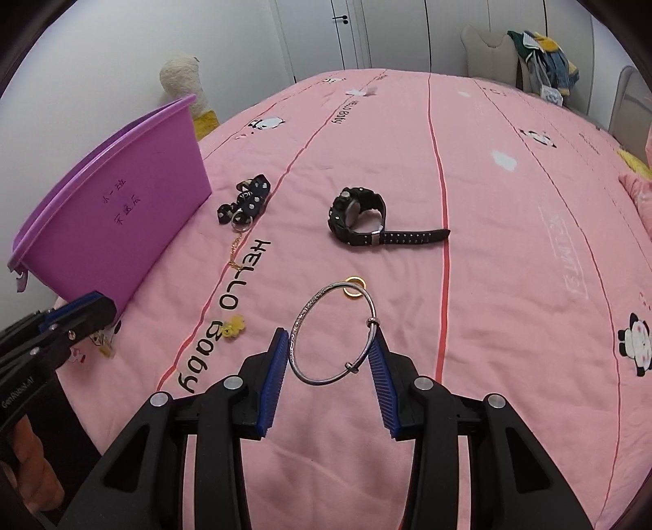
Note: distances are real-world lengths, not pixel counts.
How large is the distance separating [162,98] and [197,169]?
1.707 meters

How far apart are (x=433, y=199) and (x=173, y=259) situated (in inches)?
14.38

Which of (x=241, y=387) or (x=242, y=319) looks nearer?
(x=241, y=387)

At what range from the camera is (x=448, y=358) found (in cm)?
18.2

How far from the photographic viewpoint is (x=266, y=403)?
7.1cm

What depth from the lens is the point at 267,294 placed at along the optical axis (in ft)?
0.818

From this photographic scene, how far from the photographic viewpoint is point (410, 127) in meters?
0.450

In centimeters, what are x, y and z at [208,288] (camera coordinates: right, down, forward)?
(-13.7, 1.2, 26.6)

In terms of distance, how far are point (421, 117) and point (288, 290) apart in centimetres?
53.7

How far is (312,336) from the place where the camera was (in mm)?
216

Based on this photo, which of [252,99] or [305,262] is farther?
[252,99]

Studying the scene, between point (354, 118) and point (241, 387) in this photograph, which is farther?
point (354, 118)

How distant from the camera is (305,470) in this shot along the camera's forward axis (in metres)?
0.146

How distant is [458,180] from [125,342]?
20.04 inches

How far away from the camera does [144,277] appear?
289 millimetres

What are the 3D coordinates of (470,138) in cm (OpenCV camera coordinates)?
(30.1, -29.3, 40.4)

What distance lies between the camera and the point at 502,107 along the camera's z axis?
55.1 centimetres

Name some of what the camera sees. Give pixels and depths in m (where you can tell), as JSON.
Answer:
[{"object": "thin gold chain", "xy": [234, 251]}, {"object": "black watch", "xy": [363, 218], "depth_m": 0.295}, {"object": "silver bangle", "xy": [334, 332]}, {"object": "gold ring", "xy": [353, 286]}, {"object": "black studded strap", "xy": [245, 200], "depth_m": 0.327}, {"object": "plush toy", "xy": [183, 82]}]
